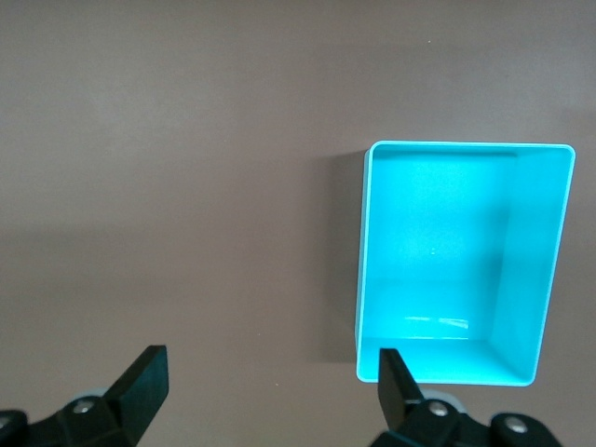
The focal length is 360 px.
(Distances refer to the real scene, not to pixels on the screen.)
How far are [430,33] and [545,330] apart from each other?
489 mm

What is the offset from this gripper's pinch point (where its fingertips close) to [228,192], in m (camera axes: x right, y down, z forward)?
(-0.096, -0.109, 0.376)

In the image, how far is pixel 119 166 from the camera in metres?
0.54

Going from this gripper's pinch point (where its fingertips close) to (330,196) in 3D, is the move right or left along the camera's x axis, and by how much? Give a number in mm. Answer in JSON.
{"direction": "right", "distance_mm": 55}

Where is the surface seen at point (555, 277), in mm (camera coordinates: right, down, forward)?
(397, 81, 555)

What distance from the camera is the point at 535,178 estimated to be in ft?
1.59

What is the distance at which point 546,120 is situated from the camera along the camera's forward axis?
20.00 inches

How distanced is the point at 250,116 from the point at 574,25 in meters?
0.46

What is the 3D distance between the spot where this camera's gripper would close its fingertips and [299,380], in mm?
482

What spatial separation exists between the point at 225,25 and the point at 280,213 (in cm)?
27.3

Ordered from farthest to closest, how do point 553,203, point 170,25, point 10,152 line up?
point 10,152 → point 170,25 → point 553,203

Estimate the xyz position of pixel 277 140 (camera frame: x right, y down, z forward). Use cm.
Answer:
(-3.4, -12.3, 52.3)

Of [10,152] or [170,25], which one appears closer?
[170,25]

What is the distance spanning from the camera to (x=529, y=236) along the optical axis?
493mm

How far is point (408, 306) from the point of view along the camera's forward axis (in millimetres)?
570

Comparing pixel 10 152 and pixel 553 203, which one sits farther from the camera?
pixel 10 152

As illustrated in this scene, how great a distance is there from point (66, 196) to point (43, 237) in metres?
0.08

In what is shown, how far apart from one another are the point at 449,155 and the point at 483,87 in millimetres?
104

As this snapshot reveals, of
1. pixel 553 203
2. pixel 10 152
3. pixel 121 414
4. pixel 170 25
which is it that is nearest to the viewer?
pixel 121 414

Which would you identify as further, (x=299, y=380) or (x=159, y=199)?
(x=299, y=380)

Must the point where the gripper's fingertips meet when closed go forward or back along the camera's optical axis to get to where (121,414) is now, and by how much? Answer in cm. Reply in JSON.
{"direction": "back", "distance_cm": 5.1}

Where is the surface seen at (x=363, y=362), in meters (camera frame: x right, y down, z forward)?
(0.092, 0.200, 0.521)

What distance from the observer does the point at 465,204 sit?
1.755 feet

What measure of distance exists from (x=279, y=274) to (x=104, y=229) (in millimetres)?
281

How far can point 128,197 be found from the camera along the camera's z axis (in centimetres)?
54.5

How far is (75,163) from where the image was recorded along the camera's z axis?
53.6 centimetres

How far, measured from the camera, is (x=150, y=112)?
1.702 feet
